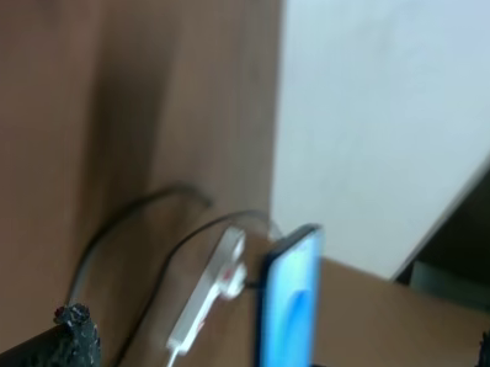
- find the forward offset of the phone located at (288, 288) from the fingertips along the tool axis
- That'd be 7.9 centimeters.
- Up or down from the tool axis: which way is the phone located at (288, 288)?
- You'd move down.
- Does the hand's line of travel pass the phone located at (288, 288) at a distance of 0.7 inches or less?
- no
